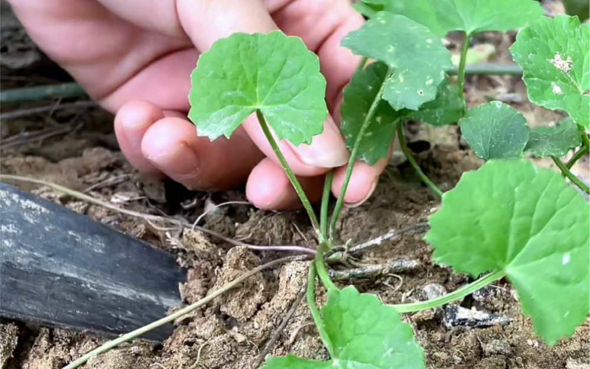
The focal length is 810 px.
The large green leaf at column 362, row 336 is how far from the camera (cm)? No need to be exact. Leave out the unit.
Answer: 18
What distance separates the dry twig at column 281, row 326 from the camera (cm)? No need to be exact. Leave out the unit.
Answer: 22
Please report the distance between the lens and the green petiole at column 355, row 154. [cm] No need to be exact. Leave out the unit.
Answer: 23
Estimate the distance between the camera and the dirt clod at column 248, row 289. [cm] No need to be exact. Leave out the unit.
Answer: 23
